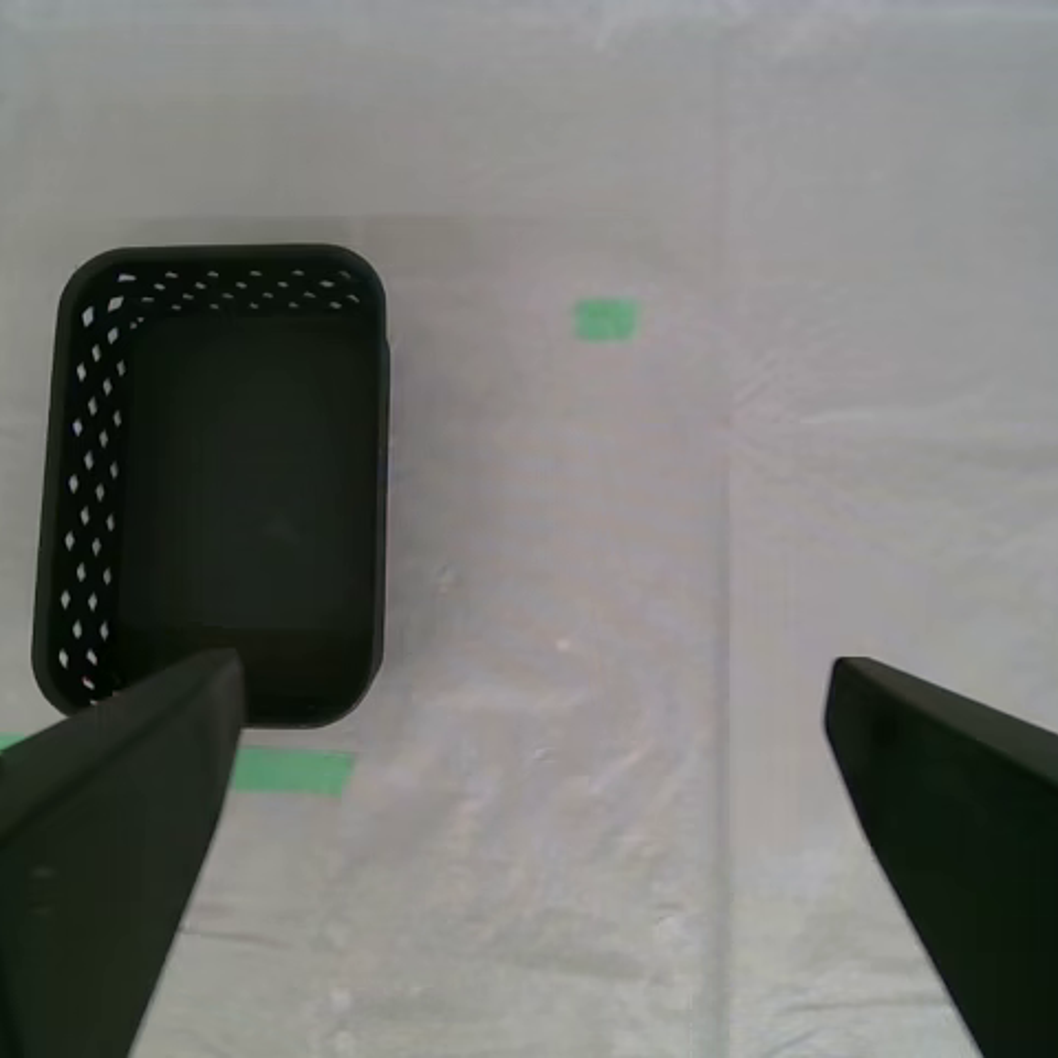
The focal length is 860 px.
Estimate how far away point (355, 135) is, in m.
0.411
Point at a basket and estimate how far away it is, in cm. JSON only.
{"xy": [219, 430], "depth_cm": 39.7}
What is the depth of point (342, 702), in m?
0.334
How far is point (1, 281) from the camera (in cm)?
41.5
